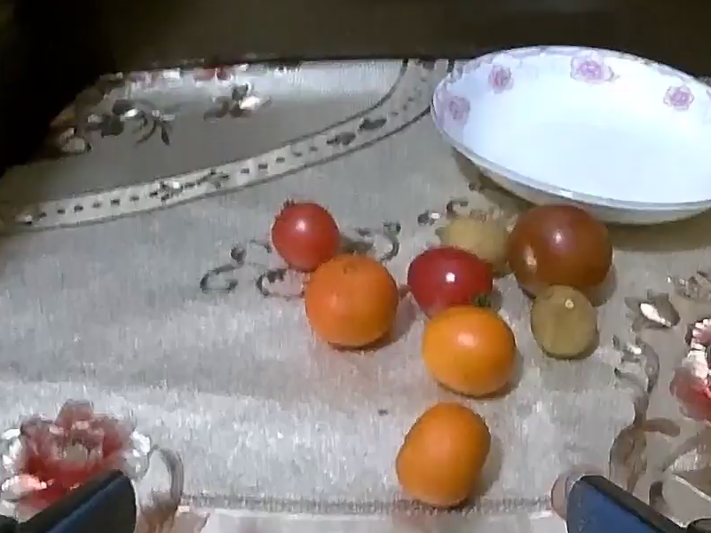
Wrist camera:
In camera directions, the white flowered plate at (623,135) must be moved to the small orange fruit at (441,460) by 13.1 centimeters to the left, 14.7 centimeters down and 16.1 centimeters back.
Since the white flowered plate at (623,135) won't move, the cherry tomato at (446,275) must go to the right in the image to meet it.
Sliding the small orange fruit at (441,460) over to the cherry tomato at (446,275) would move it in the image in this vertical direction: up.
